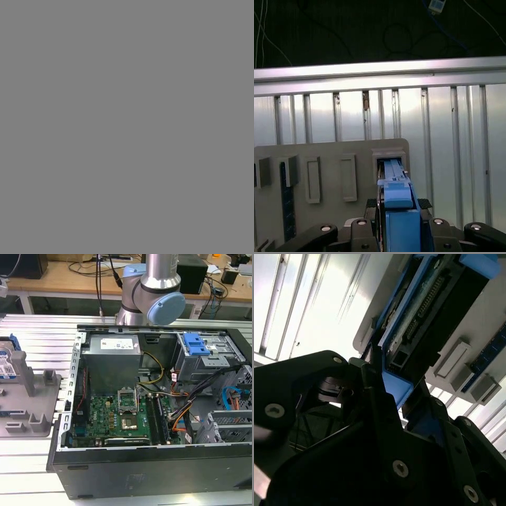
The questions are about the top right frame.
Give the depth of the spot at column 448, row 71 relative to the camera.
Somewhere near 28.1 centimeters.
Is the disk located at column 394, row 174 farther from the camera than the spot at column 497, row 100, or is it the other way around?
I think the spot at column 497, row 100.
Camera-to-spot at column 379, row 53 range?
108.2 centimeters, roughly.
